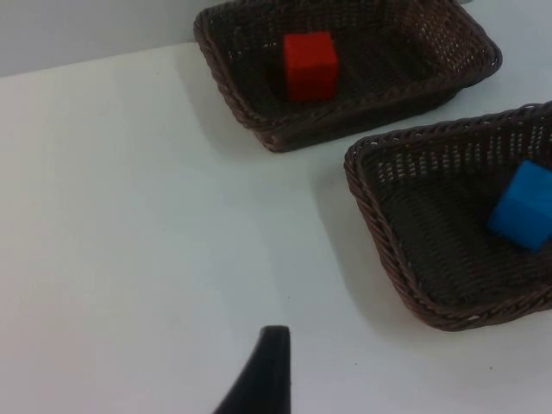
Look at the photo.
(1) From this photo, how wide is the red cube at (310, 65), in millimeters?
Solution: About 53 millimeters.
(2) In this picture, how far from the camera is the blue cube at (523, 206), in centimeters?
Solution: Maybe 45.4 centimeters.
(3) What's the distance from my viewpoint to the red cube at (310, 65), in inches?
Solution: It's 20.9 inches away.
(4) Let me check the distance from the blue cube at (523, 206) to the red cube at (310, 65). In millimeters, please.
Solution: They're about 241 millimeters apart.
